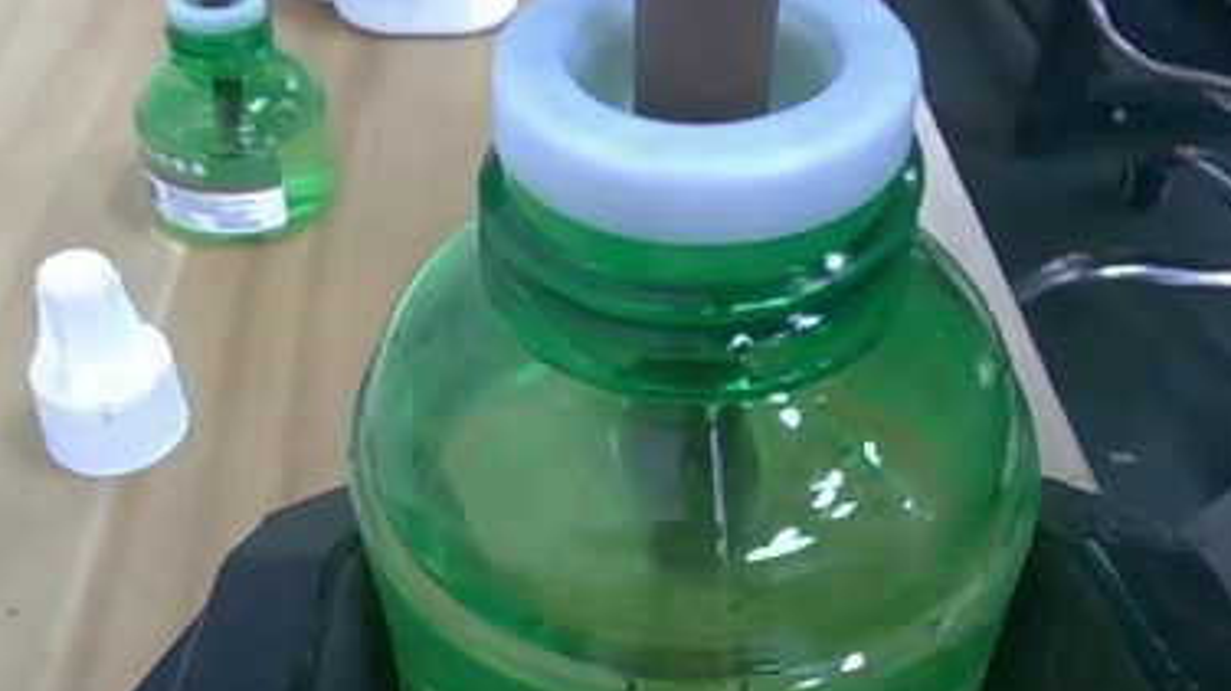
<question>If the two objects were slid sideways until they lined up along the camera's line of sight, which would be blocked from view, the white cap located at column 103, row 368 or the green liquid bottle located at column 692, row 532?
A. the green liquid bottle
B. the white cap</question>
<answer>B.</answer>
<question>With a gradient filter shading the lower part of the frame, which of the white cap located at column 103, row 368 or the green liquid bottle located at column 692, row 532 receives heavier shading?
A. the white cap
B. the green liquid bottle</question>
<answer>B.</answer>
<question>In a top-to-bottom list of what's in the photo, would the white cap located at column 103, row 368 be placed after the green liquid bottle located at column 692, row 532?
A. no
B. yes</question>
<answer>A.</answer>
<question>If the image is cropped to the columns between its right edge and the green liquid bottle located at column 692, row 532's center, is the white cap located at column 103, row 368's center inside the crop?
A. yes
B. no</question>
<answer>B.</answer>
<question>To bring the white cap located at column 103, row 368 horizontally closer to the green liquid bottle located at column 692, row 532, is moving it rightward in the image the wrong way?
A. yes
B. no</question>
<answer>B.</answer>
